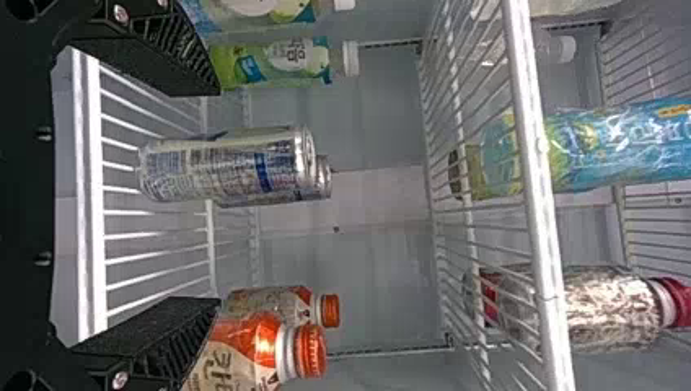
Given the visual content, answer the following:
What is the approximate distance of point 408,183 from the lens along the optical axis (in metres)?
0.547

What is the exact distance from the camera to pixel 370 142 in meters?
0.564

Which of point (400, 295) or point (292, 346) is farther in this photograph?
point (400, 295)

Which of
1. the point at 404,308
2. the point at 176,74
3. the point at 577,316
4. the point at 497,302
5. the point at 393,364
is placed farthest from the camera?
the point at 404,308

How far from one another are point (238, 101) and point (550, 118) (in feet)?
1.460

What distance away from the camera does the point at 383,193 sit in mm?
550

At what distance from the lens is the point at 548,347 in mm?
203

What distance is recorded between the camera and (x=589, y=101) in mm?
552

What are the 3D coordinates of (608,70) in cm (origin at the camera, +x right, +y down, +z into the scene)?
(38.8, -18.6, 52.9)

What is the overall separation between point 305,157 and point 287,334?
13.7 cm

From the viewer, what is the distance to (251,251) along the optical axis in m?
0.548

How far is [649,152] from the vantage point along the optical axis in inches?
10.09

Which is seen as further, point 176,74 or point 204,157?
point 204,157

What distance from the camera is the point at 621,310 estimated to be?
0.822ft

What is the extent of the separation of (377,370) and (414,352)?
0.233ft

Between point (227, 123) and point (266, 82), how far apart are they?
0.448 feet

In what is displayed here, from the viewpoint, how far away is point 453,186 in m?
0.419

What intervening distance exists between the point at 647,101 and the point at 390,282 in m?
0.386

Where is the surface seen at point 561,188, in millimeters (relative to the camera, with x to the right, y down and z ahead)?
(164, -4, 274)

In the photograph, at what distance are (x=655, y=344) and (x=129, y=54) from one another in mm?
643

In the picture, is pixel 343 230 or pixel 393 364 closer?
pixel 393 364

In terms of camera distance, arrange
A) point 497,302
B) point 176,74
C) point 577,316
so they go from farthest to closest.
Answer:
point 497,302
point 577,316
point 176,74

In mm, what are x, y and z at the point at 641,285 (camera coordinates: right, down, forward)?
(215, 68, 259)
